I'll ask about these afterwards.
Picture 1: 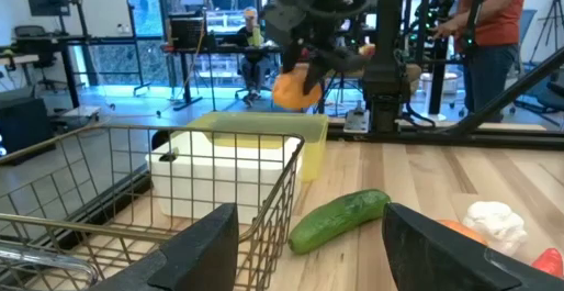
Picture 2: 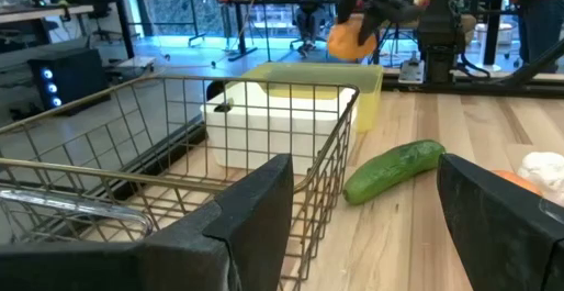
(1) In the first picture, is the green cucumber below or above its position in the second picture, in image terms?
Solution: Below.
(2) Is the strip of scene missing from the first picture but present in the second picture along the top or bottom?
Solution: Bottom.
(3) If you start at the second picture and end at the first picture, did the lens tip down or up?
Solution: Up.
